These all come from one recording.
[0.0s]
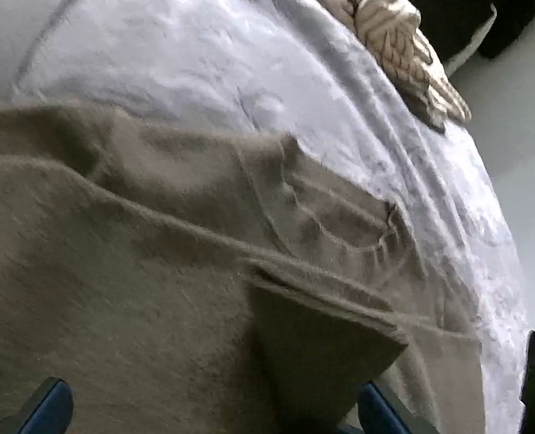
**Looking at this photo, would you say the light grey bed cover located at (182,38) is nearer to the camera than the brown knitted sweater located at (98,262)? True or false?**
False

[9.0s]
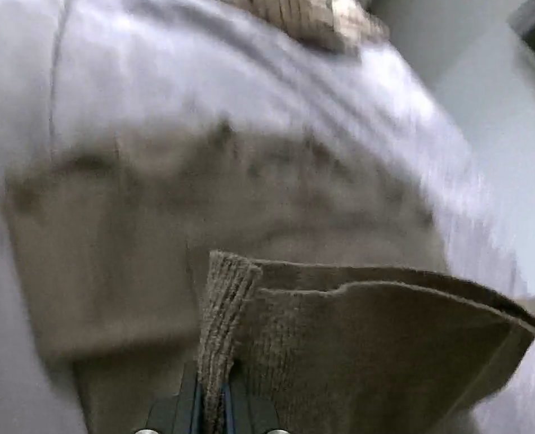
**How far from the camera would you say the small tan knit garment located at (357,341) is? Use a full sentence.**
The scene depth at the small tan knit garment located at (357,341) is 146 millimetres.

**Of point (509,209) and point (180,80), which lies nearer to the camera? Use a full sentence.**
Of point (509,209) and point (180,80), the camera is closer to point (180,80).

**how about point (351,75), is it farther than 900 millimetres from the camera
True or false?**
False

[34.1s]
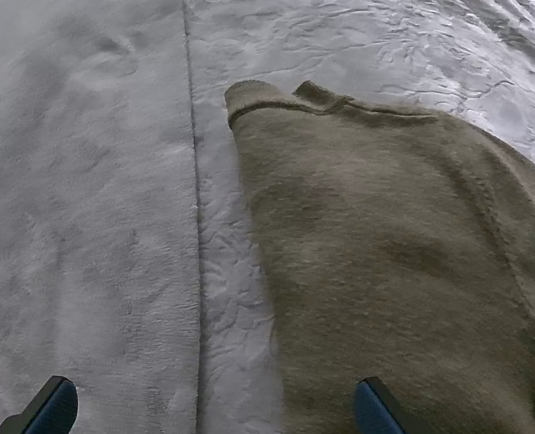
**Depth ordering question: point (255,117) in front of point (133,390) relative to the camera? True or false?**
False

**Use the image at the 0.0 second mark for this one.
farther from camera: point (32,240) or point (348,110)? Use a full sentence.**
Seen from the camera, of point (32,240) and point (348,110) the further one is point (348,110).

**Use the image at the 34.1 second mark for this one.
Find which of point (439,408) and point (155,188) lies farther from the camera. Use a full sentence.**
Comparing point (155,188) and point (439,408), the more distant object is point (155,188).

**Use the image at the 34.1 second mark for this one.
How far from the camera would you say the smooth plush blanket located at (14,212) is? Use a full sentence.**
The distance from the camera to the smooth plush blanket located at (14,212) is 195 millimetres.

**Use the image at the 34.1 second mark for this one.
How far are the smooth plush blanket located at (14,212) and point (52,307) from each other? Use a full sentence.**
The actual distance between the smooth plush blanket located at (14,212) and point (52,307) is close to 78 millimetres.

